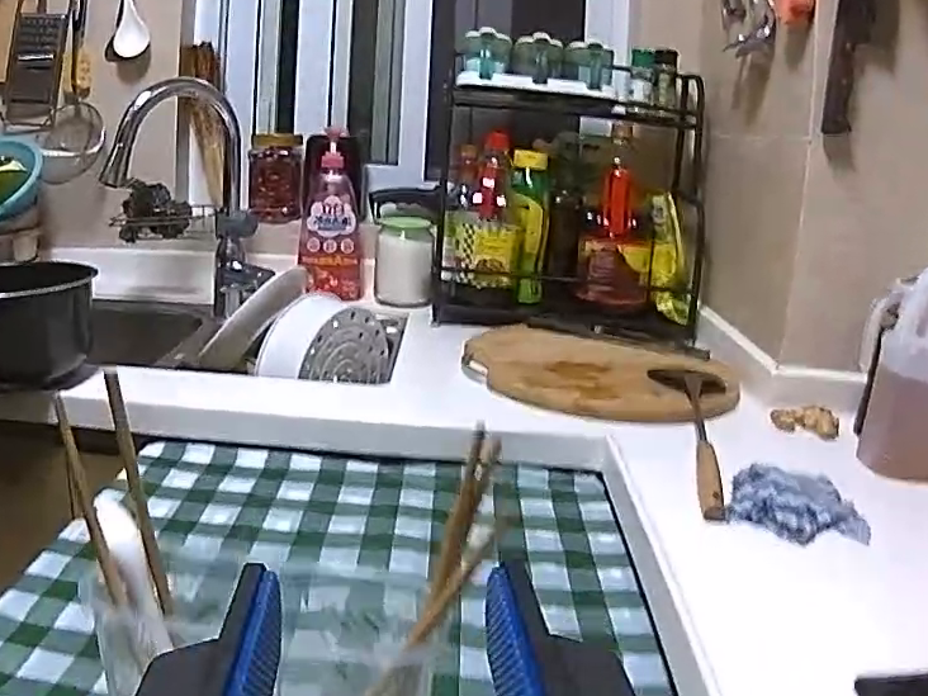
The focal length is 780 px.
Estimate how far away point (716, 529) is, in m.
0.581
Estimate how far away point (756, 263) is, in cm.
91.2
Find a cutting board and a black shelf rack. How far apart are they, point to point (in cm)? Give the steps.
Cutting board: at (531, 365), depth: about 91.8 cm
Black shelf rack: at (658, 142), depth: about 116.2 cm
Offset in the image plane: about 46.4 cm
Depth offset = 116.2 - 91.8 = 24.4 cm
Distance = sqrt(offset in the image plane^2 + depth offset^2) = sqrt(46.4^2 + 24.4^2) = 52.4 cm
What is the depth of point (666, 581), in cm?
50.7
